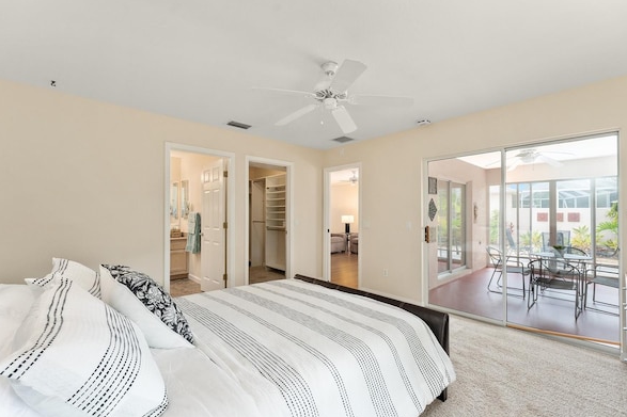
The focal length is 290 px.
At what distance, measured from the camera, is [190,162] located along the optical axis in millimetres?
5623

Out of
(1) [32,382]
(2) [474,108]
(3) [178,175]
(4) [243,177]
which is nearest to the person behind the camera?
(1) [32,382]

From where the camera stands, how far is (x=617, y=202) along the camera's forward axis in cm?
257

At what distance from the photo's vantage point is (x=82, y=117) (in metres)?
3.12

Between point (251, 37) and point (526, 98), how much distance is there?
2916mm

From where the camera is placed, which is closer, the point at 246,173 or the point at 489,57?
the point at 489,57

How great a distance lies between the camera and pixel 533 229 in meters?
3.12

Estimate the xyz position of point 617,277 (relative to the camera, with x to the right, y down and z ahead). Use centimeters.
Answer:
(285, 65, 259)

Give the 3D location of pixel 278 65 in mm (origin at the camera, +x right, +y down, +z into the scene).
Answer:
(-290, -1194, 2412)

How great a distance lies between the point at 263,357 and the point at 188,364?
0.32 meters

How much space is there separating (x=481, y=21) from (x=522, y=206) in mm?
2200

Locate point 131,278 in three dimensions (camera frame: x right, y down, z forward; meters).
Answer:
(-0.95, 0.37, 1.52)

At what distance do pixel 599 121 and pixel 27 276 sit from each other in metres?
5.72

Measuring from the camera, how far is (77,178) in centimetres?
309

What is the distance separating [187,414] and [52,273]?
1.26 metres

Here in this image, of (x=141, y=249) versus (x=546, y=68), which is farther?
(x=141, y=249)

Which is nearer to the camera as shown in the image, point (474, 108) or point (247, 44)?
point (247, 44)

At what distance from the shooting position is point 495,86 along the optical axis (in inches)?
109

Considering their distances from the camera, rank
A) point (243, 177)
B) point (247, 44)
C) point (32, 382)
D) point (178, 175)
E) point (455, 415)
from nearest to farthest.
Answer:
1. point (32, 382)
2. point (455, 415)
3. point (247, 44)
4. point (243, 177)
5. point (178, 175)

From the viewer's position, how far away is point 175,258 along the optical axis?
18.2 ft

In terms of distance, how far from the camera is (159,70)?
256 cm

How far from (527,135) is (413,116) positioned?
1.25m

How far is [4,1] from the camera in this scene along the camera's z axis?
176 cm
